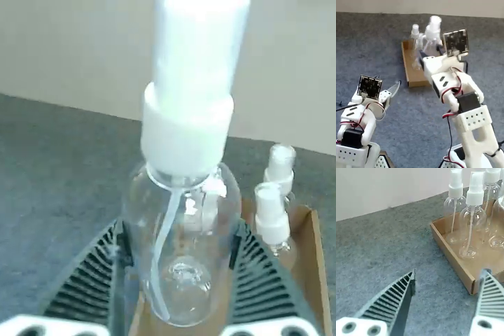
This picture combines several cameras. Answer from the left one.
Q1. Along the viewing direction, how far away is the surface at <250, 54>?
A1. around 0.380 metres

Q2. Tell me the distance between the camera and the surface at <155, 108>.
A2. around 0.074 metres

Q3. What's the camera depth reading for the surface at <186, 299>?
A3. around 0.125 metres

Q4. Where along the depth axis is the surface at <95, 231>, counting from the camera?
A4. around 0.373 metres

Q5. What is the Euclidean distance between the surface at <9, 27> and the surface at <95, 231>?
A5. around 0.366 metres

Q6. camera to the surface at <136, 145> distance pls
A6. around 0.481 metres

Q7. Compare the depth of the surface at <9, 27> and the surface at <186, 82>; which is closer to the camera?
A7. the surface at <186, 82>

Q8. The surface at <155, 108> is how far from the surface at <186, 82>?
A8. around 0.011 metres

